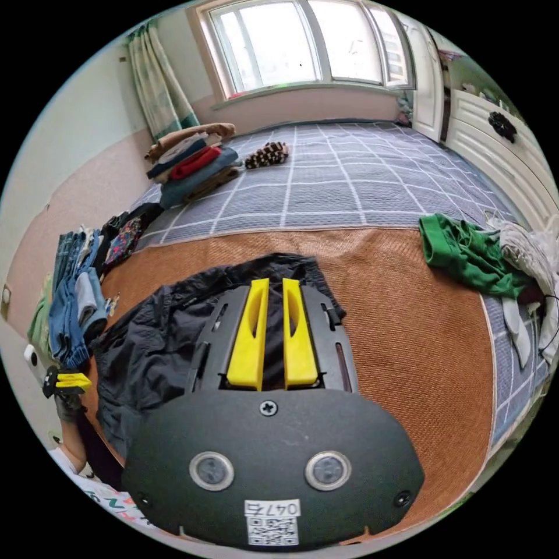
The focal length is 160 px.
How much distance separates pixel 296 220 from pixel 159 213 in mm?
895

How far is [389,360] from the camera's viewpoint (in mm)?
267

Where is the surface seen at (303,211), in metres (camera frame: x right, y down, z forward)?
(0.075, -0.253, 0.533)

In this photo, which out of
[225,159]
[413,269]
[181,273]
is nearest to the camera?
[413,269]

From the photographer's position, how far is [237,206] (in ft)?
2.029

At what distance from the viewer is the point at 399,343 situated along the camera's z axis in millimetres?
277

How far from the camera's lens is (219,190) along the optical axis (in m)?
0.743

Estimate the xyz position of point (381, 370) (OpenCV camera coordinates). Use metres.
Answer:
(0.197, 0.169, 0.262)

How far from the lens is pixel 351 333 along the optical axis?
0.303 metres

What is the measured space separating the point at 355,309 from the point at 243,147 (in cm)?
174.7

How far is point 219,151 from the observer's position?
646mm

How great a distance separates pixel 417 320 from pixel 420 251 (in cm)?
21.9

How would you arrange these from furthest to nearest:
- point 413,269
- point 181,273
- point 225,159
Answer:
point 225,159
point 181,273
point 413,269

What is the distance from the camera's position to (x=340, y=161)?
724 mm

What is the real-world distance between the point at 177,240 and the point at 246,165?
630 mm

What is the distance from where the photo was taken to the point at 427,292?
1.010 feet

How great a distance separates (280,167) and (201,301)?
0.808 meters

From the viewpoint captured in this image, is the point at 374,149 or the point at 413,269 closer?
the point at 413,269

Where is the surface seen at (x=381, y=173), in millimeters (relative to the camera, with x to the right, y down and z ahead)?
(487, -541, 604)

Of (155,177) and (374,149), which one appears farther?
(374,149)

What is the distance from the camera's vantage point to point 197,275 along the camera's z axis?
1.459 ft

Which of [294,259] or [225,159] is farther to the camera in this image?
[225,159]

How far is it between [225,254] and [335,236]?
338 mm
